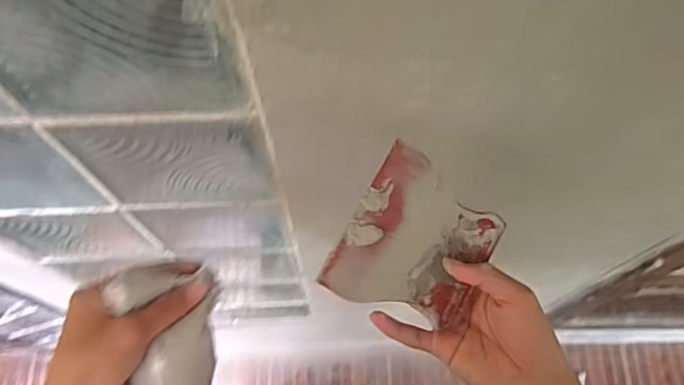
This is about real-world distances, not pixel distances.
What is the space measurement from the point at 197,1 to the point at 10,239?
573mm

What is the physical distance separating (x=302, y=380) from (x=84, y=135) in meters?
1.427

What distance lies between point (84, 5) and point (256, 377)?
5.236ft

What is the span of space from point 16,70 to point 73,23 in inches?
3.29

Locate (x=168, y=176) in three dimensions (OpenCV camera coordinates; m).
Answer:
(-0.184, -0.017, 0.576)

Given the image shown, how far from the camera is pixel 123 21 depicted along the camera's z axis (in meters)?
0.349

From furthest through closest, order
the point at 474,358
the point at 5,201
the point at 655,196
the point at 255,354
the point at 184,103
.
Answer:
1. the point at 255,354
2. the point at 655,196
3. the point at 5,201
4. the point at 184,103
5. the point at 474,358

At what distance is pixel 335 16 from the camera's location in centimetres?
35.2

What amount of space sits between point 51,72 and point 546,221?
24.56 inches

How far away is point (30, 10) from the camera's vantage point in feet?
1.113

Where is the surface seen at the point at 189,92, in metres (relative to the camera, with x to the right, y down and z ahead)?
(-0.123, -0.080, 0.438)

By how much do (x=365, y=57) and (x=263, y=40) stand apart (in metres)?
0.075

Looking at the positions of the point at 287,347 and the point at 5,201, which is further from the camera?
the point at 287,347

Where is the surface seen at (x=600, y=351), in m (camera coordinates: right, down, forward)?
(0.837, 0.516, 1.759)

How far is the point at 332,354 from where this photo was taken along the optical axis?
176.7 cm

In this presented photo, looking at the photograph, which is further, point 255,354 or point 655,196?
point 255,354

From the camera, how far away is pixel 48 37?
362 mm

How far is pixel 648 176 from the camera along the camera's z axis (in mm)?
648

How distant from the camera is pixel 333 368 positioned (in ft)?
5.780

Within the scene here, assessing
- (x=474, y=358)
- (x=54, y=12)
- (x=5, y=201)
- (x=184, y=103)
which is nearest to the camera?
(x=54, y=12)

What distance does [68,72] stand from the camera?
0.401 metres

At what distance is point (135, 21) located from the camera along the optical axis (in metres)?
0.350

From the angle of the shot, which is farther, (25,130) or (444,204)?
(25,130)
